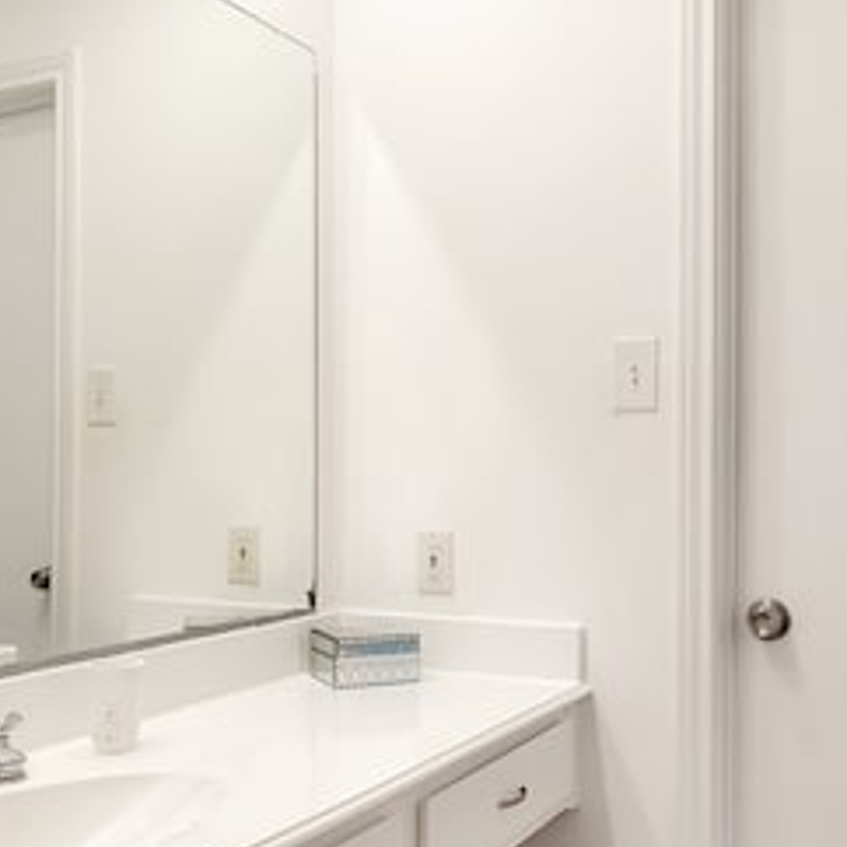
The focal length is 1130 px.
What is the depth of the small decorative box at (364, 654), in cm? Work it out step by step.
Edges: (307, 654), (422, 654)
Actual size: about 19.1 cm
Size in pixels = 422 - 307 = 115 px
Depth = focal length * actual size / size in pixels = 1130 * 19.1 / 115 = 187.7 cm
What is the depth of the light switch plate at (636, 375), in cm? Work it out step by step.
Edges: (636, 337), (635, 413)
Actual size: about 12.1 cm
Size in pixels = sqrt((636 - 635)^2 + (413 - 337)^2) = 76 px
Depth = focal length * actual size / size in pixels = 1130 * 12.1 / 76 = 179.9 cm
